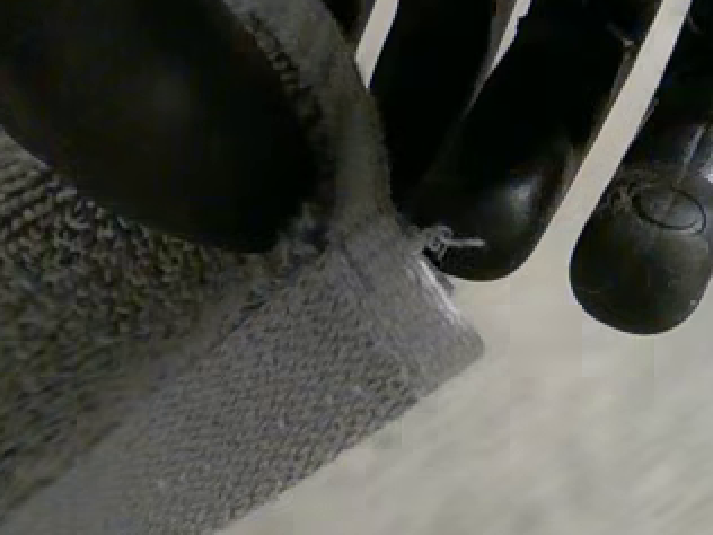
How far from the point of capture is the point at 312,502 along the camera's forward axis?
21.22 inches

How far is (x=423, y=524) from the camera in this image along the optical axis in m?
0.548

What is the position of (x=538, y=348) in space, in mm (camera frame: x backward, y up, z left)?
(-589, -54, -120)

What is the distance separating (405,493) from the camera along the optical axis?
55.0cm

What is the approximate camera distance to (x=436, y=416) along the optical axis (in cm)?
56.5

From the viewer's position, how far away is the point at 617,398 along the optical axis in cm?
59.0

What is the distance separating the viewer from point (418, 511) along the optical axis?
54.9 centimetres

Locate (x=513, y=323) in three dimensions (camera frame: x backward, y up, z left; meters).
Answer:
(-0.591, -0.038, -0.104)

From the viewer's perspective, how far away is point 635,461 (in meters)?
0.582

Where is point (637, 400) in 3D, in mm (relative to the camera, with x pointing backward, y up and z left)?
(-593, -90, -189)

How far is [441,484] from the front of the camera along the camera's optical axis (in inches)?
21.88

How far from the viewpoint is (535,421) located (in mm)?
576
